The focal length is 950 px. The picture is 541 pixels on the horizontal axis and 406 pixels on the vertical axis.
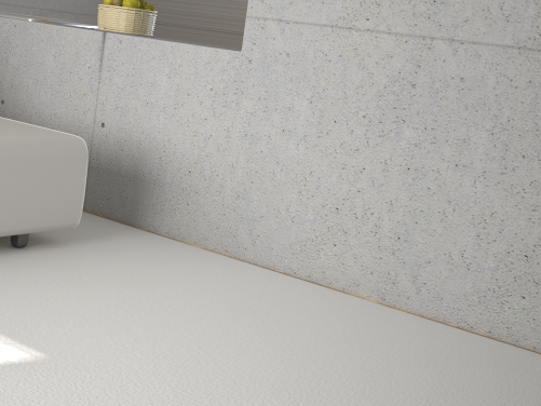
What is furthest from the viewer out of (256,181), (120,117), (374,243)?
(120,117)

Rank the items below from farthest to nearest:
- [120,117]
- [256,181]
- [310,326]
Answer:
[120,117], [256,181], [310,326]

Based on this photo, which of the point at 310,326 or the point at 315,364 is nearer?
the point at 315,364

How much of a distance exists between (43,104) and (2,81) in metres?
0.39

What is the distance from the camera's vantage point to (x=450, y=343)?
3889 mm

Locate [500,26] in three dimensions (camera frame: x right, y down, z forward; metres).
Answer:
(0.94, -0.72, 3.94)

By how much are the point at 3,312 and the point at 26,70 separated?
2.48m

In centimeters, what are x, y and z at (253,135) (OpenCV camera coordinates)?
(-8, -33, 466)

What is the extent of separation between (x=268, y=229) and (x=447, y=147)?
100 centimetres

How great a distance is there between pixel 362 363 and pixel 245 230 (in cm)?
138

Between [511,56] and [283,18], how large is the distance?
1123 mm

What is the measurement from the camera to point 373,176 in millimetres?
4314

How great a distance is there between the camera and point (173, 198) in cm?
497

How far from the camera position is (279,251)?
4623mm

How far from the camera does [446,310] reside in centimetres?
417

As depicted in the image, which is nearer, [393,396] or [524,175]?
[393,396]

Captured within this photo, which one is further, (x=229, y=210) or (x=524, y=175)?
(x=229, y=210)

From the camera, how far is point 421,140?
13.7 feet

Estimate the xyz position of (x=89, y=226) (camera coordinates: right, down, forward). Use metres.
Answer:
(-0.95, 0.12, 4.98)

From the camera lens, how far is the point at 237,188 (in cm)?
474

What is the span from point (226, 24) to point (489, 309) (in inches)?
246

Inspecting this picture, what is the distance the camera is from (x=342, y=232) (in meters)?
4.42

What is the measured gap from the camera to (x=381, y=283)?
14.2ft
